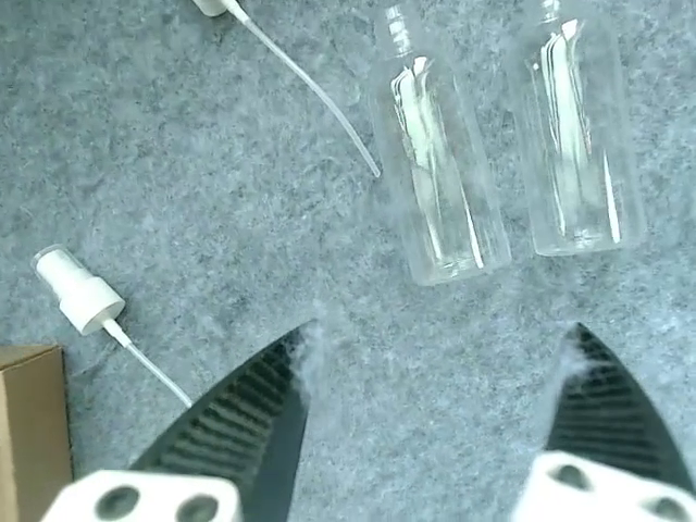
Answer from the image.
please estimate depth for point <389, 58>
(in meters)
approximately 0.221 meters

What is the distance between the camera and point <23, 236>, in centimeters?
approximately 24.1 centimeters

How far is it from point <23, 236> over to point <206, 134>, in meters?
approximately 0.105 meters

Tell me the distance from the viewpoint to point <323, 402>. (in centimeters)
approximately 23.5 centimeters

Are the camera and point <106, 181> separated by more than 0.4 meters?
no

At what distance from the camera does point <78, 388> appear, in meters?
approximately 0.244 meters

